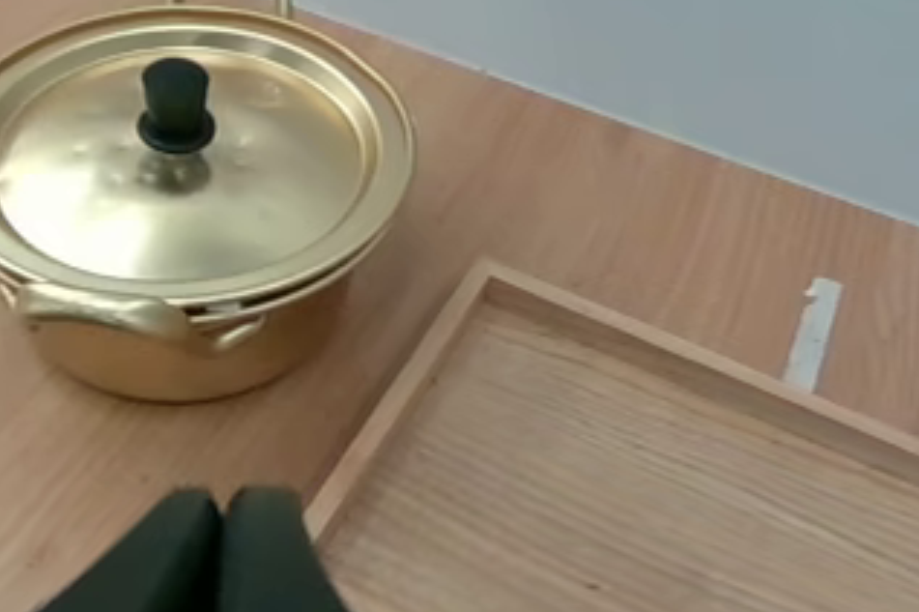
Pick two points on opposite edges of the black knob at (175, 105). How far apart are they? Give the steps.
Actual span ≈ 3.3 cm
Opposite edges: (175, 59), (175, 152)
Apparent span = 152 - 59 = 93 px
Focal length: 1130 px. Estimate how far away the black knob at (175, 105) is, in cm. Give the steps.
Depth = focal length · actual span / apparent span = 1130 · 3.3 / 93 = 40.1 cm
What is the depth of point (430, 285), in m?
0.465
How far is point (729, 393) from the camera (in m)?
0.412
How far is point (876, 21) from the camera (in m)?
0.464
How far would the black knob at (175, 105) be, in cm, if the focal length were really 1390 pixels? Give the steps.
Depth = focal length · actual span / apparent span = 1390 · 3.3 / 93 = 49.3 cm
